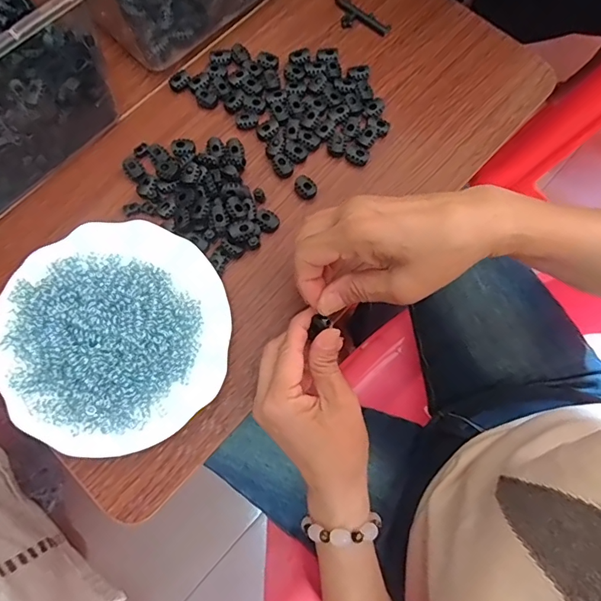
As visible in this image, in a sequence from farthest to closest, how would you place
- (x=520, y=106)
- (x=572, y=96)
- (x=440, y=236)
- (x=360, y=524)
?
(x=572, y=96) → (x=520, y=106) → (x=360, y=524) → (x=440, y=236)

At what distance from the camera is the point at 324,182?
1.360ft

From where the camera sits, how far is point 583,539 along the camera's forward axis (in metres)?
0.239

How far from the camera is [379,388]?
589 millimetres

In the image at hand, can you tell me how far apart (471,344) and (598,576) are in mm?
304

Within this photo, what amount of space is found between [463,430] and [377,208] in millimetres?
260

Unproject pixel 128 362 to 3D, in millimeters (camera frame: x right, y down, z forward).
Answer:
(-133, 48, 338)

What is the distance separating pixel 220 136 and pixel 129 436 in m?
0.278

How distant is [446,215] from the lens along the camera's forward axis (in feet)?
0.901

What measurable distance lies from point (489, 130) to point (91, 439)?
44.5 cm

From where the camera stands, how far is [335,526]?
307mm

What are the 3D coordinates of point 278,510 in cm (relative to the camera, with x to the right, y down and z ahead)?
(-2.3, 21.1, 45.2)

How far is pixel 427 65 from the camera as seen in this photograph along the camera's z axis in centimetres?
45.1

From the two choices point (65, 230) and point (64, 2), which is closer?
point (64, 2)

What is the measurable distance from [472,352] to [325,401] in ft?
0.876

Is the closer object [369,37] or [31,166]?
[31,166]

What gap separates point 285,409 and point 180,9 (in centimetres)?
39.2

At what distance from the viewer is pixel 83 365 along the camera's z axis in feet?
1.083

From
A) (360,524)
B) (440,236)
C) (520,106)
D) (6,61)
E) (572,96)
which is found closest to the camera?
(440,236)

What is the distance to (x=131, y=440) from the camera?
12.88 inches

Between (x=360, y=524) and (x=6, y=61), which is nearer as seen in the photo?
(x=360, y=524)

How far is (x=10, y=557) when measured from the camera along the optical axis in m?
0.384

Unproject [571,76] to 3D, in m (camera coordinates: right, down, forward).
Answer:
(0.497, -0.413, 0.832)
